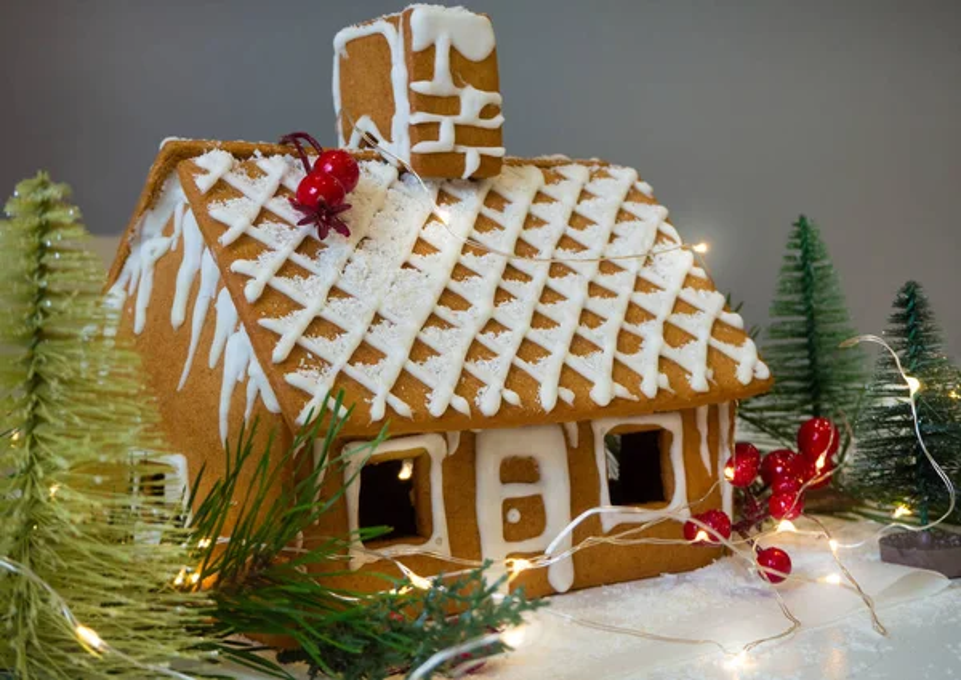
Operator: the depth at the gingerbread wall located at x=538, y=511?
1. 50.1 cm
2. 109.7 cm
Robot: 1
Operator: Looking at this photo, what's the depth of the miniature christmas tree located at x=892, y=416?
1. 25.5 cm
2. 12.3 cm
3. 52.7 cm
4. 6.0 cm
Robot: 3
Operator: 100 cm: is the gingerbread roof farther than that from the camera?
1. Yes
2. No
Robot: 2
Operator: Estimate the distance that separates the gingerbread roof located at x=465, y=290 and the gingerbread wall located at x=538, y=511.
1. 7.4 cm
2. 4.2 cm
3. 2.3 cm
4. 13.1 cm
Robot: 1
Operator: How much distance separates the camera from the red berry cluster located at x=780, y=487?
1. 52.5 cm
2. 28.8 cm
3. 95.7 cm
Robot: 1
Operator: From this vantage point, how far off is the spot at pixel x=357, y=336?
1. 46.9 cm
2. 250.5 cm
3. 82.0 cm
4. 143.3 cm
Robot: 1
